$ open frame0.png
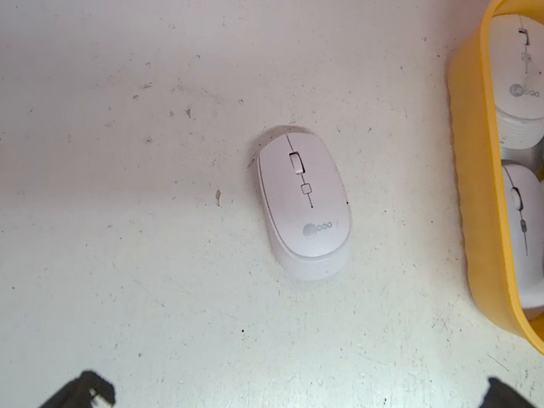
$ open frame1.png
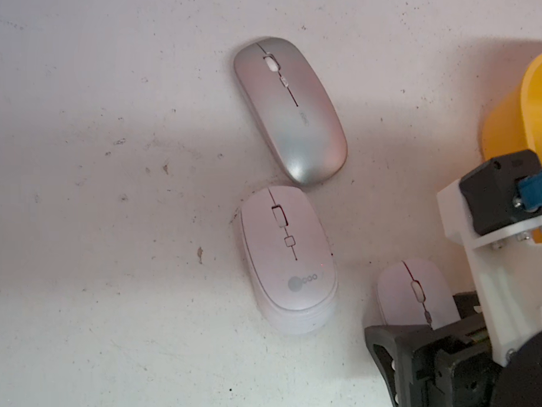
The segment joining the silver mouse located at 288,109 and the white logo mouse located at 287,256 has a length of 4 inches.
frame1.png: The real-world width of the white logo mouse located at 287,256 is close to 2 inches.
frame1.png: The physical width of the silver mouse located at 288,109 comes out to 2 inches.
